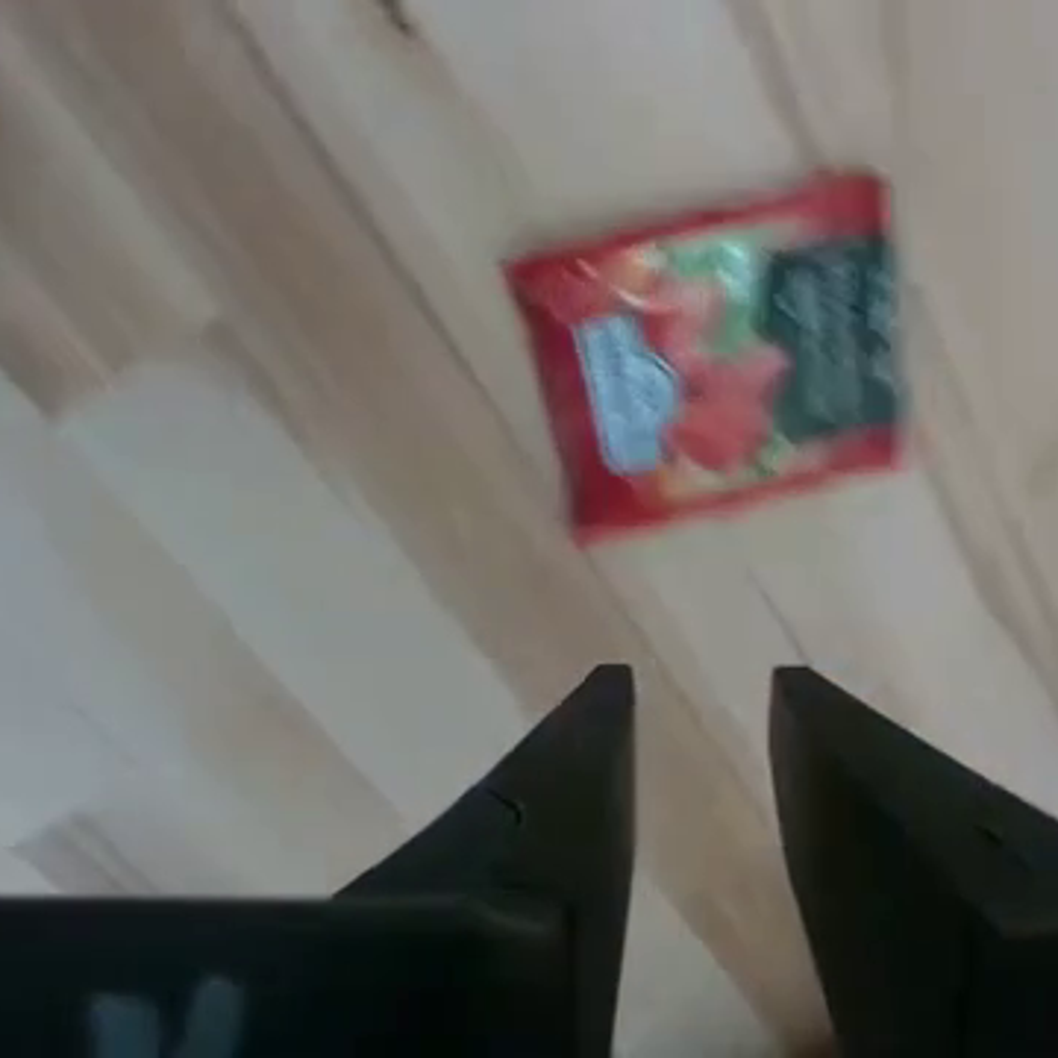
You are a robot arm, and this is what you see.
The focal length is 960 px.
Q1. Wider than 2 inches? I mean the red tea sachet @ (709, 321).
A1. Yes.

